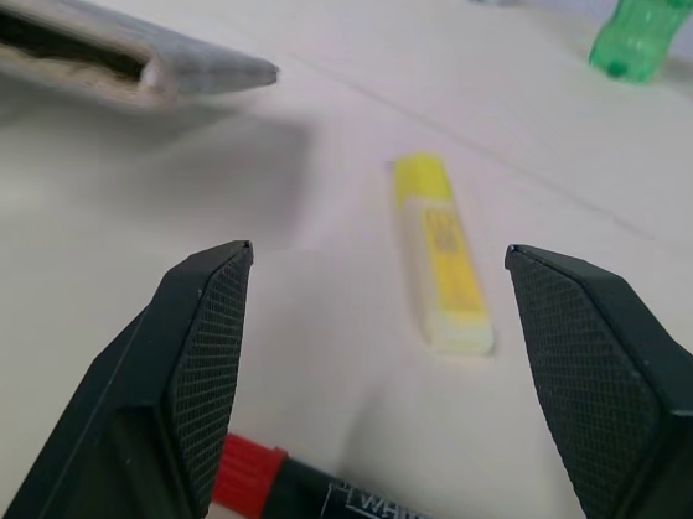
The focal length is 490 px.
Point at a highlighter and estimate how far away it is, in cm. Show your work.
Position in the image: (443, 266)
Opposite edges: (406, 267), (468, 249)
Span in pixels = sqrt((468 - 406)^2 + (267 - 249)^2) = 65 px
Real span: about 2.8 cm
Distance = focal length * real span / span in pixels = 490 * 2.8 / 65 = 21.1 cm
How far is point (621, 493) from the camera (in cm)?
6.2
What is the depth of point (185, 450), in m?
0.062
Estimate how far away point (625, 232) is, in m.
0.251
